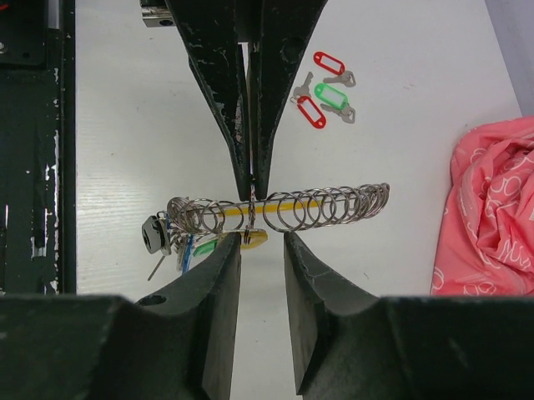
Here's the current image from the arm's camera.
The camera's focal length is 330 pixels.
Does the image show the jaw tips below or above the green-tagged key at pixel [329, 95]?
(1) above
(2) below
2
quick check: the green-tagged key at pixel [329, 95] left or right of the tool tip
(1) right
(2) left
1
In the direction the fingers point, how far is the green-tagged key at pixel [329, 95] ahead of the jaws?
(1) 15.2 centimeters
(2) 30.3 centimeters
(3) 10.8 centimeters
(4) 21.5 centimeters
2
